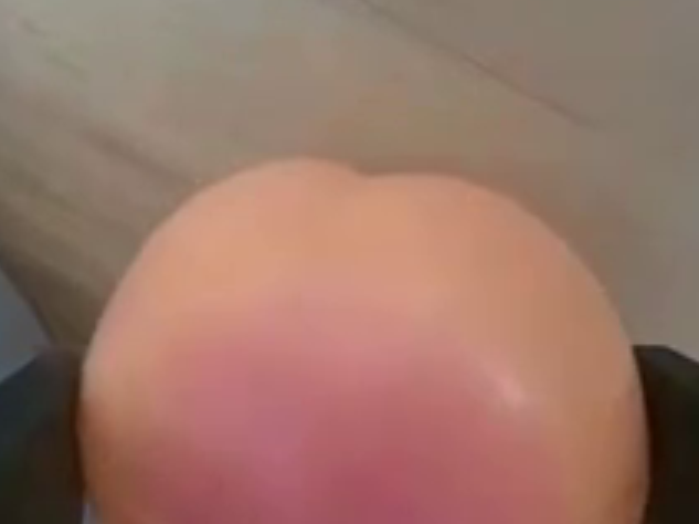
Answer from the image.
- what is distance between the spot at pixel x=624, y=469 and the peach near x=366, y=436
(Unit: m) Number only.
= 0.024
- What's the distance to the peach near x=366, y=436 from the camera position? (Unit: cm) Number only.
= 8.6
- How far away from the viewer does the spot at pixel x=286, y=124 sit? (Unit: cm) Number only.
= 12.2
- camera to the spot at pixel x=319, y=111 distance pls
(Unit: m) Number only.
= 0.121
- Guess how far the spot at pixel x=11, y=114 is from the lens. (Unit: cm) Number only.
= 12.4
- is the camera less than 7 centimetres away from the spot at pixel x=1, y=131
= no
